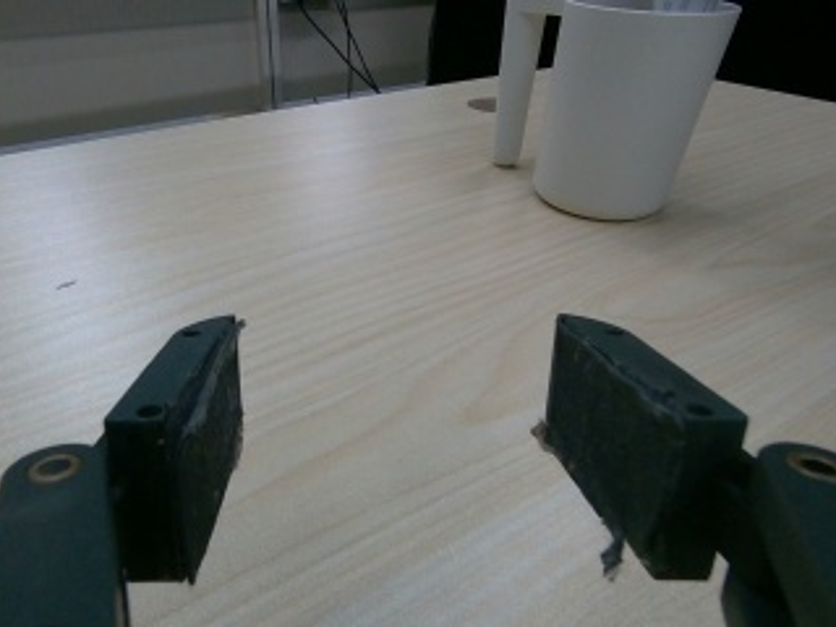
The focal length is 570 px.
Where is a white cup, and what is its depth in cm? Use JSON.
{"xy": [636, 56], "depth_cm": 24.5}
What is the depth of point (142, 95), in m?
1.395
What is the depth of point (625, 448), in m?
0.078
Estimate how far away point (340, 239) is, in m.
0.274
